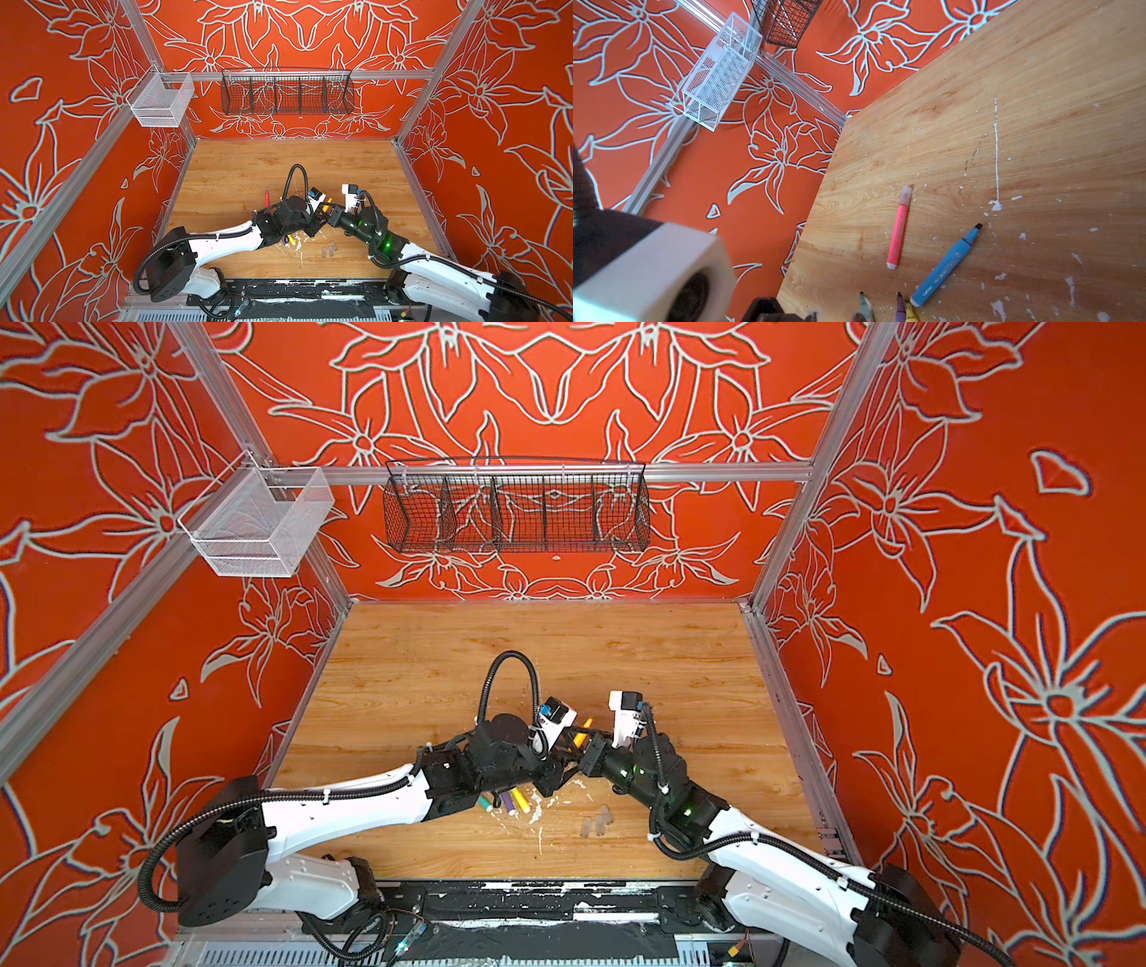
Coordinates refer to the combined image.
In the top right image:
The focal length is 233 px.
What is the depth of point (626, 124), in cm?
58.9
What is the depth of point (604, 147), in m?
0.564
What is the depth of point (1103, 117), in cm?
22.5
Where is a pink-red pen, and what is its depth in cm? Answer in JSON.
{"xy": [898, 228], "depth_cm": 37.5}
